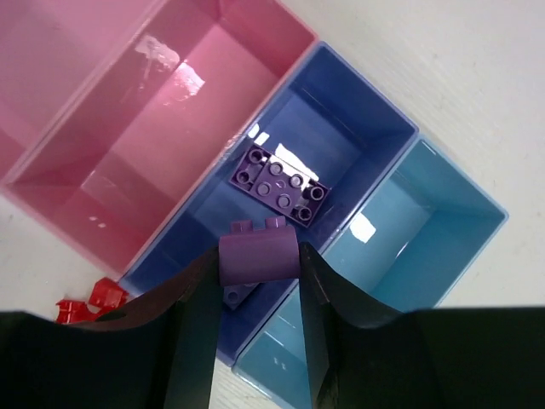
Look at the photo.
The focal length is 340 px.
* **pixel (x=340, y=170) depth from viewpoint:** 9.8 inches.
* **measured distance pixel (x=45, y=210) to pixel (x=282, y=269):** 5.0 inches.
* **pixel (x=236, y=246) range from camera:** 5.5 inches.
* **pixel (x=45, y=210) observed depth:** 6.7 inches.
